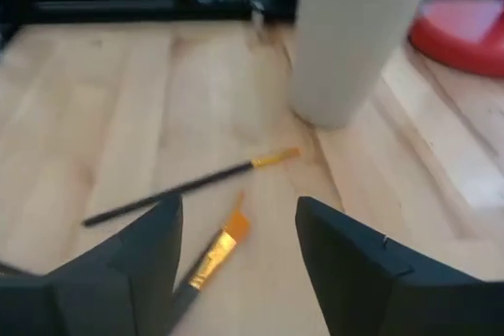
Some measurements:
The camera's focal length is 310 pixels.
how far r the fingers from the paintbrush at (231, 235)
Tell me briefly.
Measured from the fingertips, the paintbrush at (231, 235) is 10.0 centimetres away.
